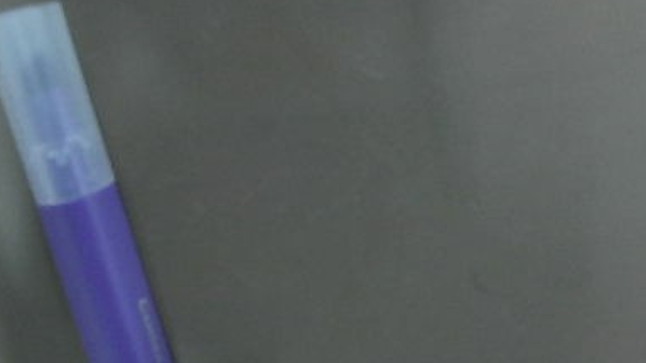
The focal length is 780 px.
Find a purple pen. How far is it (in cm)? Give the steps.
Location: (27, 39)
Edges: (74, 313), (149, 288)
Size in pixels = √((149 - 74)² + (313 - 288)²) = 79 px
Actual size ≈ 1.6 cm
Distance = focal length · actual size / size in pixels = 780 · 1.6 / 79 = 15.8 cm
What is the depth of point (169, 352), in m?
0.16
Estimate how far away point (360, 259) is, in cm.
16.6
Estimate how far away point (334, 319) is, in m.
0.17
